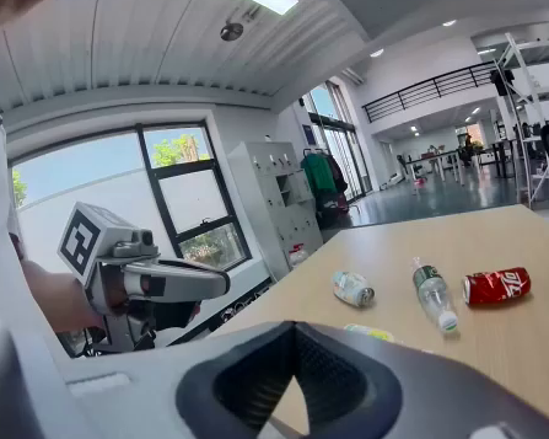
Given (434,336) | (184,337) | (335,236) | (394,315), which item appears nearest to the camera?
(434,336)

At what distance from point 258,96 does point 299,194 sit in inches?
75.00

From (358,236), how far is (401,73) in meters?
7.12

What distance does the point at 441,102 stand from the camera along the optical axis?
13.215 ft

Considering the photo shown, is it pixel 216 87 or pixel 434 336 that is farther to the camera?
pixel 216 87

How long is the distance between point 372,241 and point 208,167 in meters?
2.49

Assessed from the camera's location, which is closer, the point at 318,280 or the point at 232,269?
the point at 318,280

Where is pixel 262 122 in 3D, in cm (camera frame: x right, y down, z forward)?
(-23.5, -168.1, 304.1)

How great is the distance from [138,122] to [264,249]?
2.47m

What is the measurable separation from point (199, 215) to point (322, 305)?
7.652ft

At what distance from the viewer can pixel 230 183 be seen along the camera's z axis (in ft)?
8.98

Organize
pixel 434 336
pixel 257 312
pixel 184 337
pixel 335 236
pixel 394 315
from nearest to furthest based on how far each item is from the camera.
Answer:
pixel 434 336 < pixel 394 315 < pixel 257 312 < pixel 335 236 < pixel 184 337

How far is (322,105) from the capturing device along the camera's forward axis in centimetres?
465.5

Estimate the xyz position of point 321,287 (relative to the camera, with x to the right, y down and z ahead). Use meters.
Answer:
(0.166, 0.244, 0.624)

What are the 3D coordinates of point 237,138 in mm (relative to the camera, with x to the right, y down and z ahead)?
(-570, -1229, 2705)

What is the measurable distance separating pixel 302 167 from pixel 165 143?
233.0 centimetres

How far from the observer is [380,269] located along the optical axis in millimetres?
573

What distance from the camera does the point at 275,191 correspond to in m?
2.52

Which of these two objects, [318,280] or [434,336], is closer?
[434,336]

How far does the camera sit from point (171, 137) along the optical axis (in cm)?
234.8

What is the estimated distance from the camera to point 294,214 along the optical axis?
269.8 centimetres

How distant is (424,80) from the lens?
4.11m

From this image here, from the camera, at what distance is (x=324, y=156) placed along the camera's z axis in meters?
3.30
